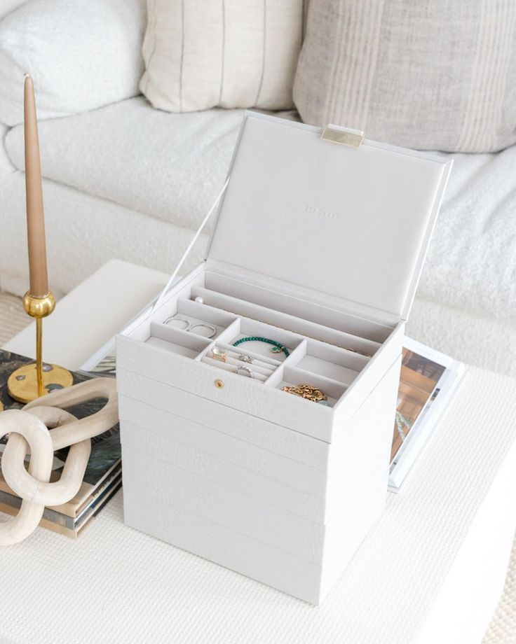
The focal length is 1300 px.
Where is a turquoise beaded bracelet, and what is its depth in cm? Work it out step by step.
Pixel: (264, 339)
Endpoints: (233, 342), (287, 349)
Size in the image = √((287 - 233)² + (349 - 342)²) = 54 px
Actual size ≈ 5.8 cm
Distance from the camera = focal length × actual size / size in the image = 1300 × 5.8 / 54 = 139.6 cm
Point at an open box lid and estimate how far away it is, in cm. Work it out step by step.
Pixel: (329, 215)
Endpoints: (226, 190), (428, 240)
Size in the image = √((428 - 226)² + (240 - 190)²) = 208 px
Actual size ≈ 22.0 cm
Distance from the camera = focal length × actual size / size in the image = 1300 × 22.0 / 208 = 137.5 cm
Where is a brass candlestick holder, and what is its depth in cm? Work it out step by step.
Pixel: (38, 370)
Endpoints: (35, 398), (49, 290)
Size in the image = √((49 - 35)² + (398 - 290)²) = 109 px
Actual size ≈ 12.8 cm
Distance from the camera = focal length × actual size / size in the image = 1300 × 12.8 / 109 = 152.7 cm
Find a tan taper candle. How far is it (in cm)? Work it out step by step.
Pixel: (34, 198)
Endpoints: (28, 76), (38, 297)
Size in the image = √((38 - 28)² + (297 - 76)²) = 221 px
Actual size ≈ 24.8 cm
Distance from the camera = focal length × actual size / size in the image = 1300 × 24.8 / 221 = 145.9 cm
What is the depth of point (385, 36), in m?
2.098
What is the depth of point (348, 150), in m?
1.354
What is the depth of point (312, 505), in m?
1.246
